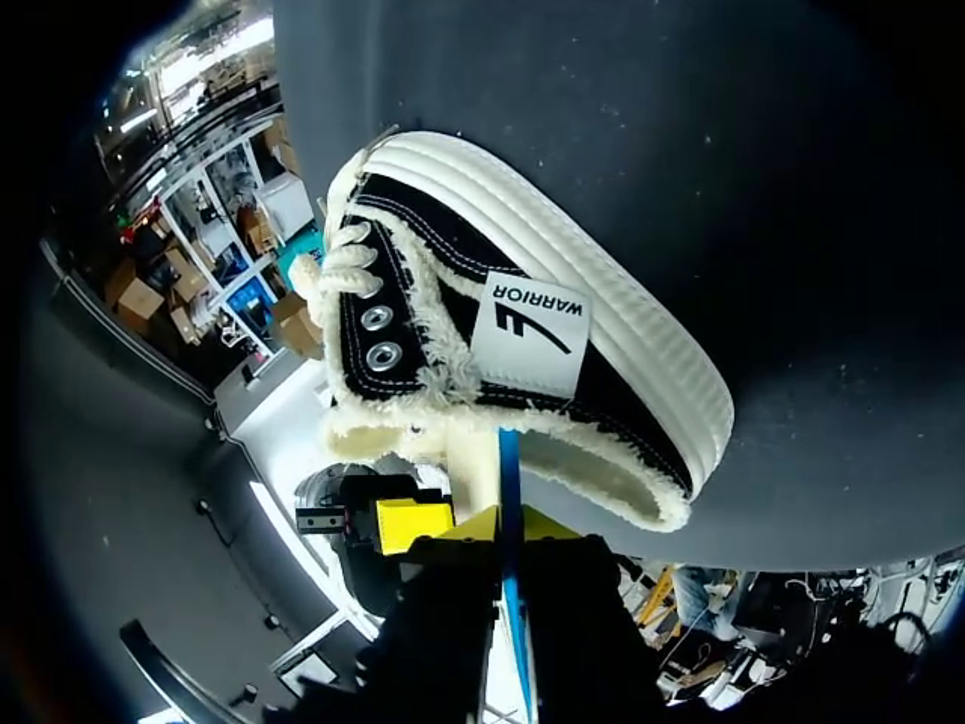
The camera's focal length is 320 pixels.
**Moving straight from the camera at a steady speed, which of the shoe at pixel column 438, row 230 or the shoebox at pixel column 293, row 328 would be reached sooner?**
the shoe

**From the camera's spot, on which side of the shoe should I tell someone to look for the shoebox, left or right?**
left

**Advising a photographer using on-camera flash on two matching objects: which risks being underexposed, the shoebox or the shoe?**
the shoebox

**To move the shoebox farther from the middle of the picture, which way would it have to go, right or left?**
left

